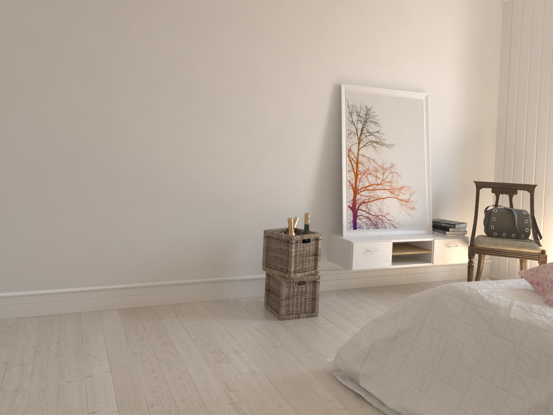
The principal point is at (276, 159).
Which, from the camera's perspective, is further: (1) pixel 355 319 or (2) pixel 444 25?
(2) pixel 444 25

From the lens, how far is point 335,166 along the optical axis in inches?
146

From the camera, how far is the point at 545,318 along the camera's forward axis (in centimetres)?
169

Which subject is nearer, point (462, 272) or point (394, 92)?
point (394, 92)

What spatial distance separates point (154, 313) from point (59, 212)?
863 millimetres

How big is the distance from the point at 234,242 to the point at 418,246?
1516mm

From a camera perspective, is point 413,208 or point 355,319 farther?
point 413,208

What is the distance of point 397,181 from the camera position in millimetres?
3814

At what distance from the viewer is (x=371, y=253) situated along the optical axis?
346 centimetres

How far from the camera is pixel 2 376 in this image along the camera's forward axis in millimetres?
2132

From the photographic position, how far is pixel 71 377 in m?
2.15

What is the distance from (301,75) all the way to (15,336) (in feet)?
8.06

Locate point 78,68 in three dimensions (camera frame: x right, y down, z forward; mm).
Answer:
(-1226, -563, 2944)

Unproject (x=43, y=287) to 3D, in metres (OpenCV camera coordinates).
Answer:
(-1.42, 0.78, 2.91)

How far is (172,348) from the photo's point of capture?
2.51m

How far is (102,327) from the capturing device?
2761mm

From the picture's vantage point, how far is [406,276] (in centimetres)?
400

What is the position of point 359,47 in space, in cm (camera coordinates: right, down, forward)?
(66, -88, 376)

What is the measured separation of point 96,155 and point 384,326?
78.1 inches

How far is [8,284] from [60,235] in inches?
15.6

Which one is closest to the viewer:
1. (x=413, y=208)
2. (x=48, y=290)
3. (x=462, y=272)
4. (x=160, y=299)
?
(x=48, y=290)

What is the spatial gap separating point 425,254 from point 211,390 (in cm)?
224

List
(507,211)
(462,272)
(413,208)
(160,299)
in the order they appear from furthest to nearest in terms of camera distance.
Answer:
1. (462,272)
2. (413,208)
3. (507,211)
4. (160,299)
